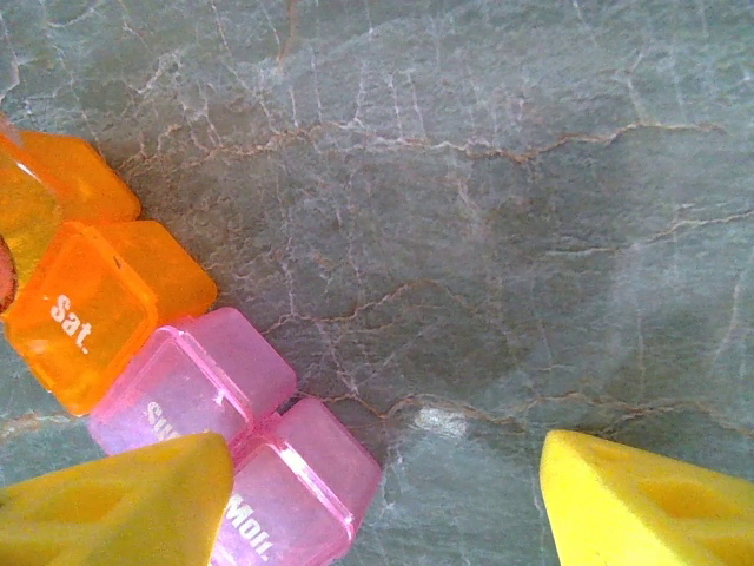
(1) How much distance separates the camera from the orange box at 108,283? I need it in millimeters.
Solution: 94 mm
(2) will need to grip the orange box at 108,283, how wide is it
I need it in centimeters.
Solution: 2.9 cm
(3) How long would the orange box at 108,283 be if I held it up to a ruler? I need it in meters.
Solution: 0.042 m
